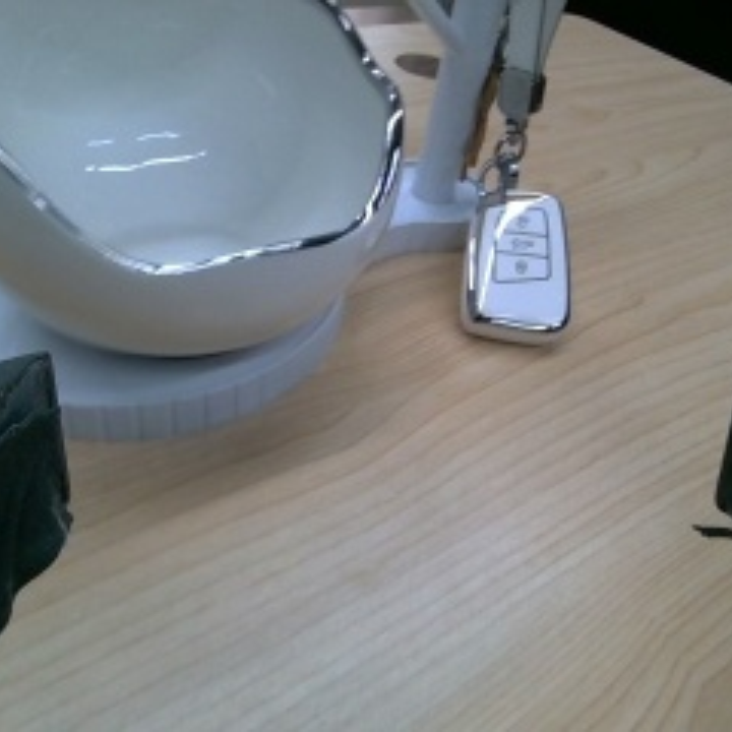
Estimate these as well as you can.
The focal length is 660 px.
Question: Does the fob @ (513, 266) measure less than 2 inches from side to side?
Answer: yes

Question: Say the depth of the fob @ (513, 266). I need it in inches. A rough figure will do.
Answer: 10

